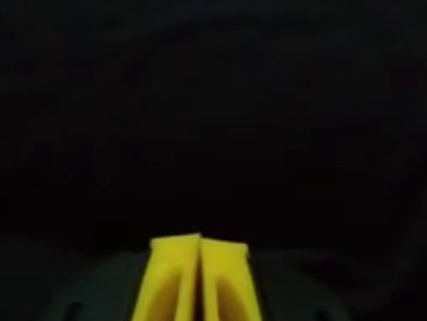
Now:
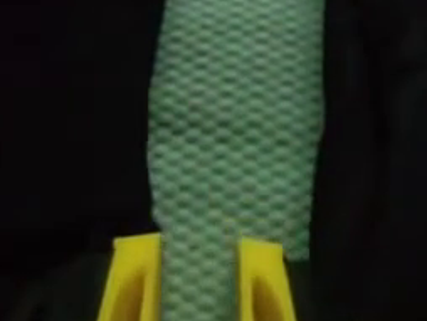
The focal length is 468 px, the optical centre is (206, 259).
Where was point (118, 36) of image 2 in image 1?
out of view
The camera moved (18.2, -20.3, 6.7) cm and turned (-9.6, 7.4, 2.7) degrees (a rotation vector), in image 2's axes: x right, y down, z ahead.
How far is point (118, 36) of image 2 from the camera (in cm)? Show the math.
Same point in image 1: out of view, so can't triangulate
Depth: about 20.4 cm
